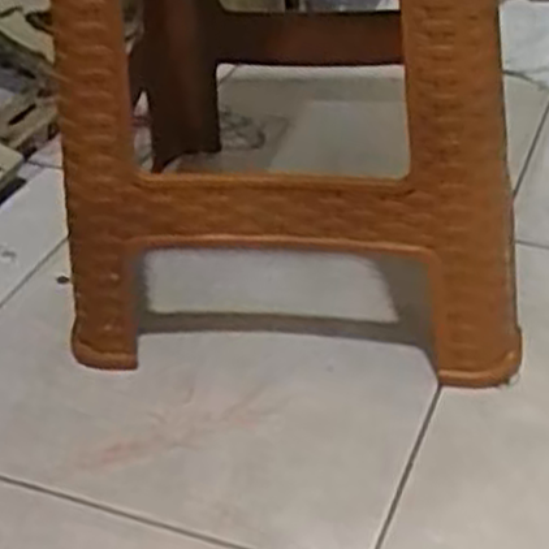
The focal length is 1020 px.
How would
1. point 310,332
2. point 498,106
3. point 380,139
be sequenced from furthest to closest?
point 380,139 → point 310,332 → point 498,106

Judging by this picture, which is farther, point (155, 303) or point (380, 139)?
point (380, 139)

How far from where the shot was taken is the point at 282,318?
0.862m

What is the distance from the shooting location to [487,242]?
0.733 metres

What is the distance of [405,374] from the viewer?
0.799m

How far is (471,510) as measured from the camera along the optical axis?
691 millimetres

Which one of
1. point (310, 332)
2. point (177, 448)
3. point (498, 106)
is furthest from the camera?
point (310, 332)

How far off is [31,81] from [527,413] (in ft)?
2.364

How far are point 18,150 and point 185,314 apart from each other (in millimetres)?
305

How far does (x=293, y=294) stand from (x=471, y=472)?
233mm

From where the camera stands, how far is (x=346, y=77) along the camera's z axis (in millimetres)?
1147

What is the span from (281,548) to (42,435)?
0.683 ft

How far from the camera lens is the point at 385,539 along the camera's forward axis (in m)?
0.679

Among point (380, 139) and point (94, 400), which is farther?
point (380, 139)

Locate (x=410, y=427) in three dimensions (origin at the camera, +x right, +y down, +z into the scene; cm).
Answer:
(9.9, 11.0, 75.3)

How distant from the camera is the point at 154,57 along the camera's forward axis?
3.192 ft

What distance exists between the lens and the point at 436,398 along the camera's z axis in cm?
77.6

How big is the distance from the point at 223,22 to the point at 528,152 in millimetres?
354

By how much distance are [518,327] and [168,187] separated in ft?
0.963

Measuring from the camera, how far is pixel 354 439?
74.7cm

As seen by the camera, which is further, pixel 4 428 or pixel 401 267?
pixel 401 267

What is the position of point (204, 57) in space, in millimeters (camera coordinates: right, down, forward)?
(-68, -210, 977)

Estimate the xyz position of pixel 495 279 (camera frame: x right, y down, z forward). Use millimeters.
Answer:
(162, 3, 752)
